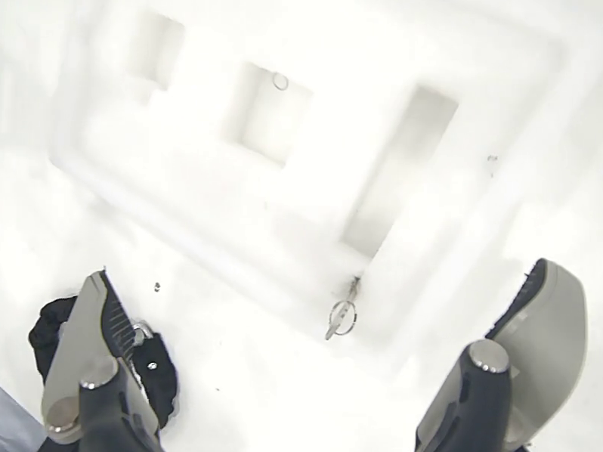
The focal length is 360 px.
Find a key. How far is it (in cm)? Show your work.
Location: (340, 317)
Opposite edges: (338, 335), (352, 279)
Size in pixels = sqrt((352 - 338)**2 + (335 - 279)**2) = 58 px
Physical size ~ 3.7 cm
Distance from the camera = focal length * physical size / size in pixels = 360 * 3.7 / 58 = 23.0 cm
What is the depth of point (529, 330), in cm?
8.3
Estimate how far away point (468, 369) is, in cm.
8.0
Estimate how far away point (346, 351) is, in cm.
25.7
